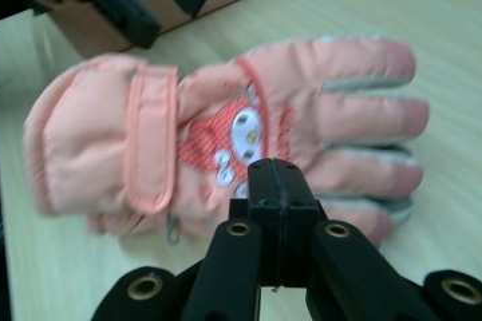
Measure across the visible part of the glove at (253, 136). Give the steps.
Physical span ≈ 20.1 cm
Opposite edges: (26, 129), (400, 141)
Span in pixels = √((400 - 26)² + (141 - 129)²) = 374 px
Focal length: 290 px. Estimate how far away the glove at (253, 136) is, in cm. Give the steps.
Distance from the camera = focal length × physical span / span in pixels = 290 × 20.1 / 374 = 15.6 cm
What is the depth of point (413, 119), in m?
0.15
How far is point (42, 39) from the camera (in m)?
0.40
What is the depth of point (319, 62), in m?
0.15
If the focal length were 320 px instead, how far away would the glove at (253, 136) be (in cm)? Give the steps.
Distance from the camera = focal length × physical span / span in pixels = 320 × 20.1 / 374 = 17.2 cm
